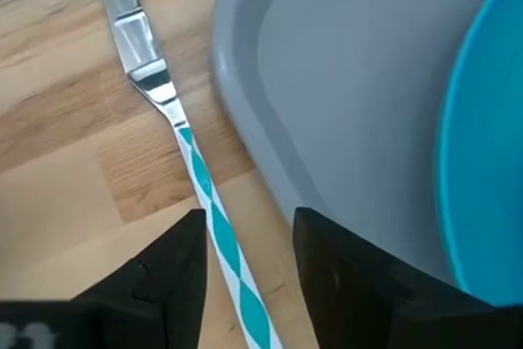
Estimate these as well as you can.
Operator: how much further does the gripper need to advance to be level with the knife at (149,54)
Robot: Something like 3.8 inches.
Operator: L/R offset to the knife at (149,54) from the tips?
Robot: That's 1.7 inches left.
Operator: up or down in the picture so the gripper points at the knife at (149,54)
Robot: Go up to aim at the knife at (149,54).
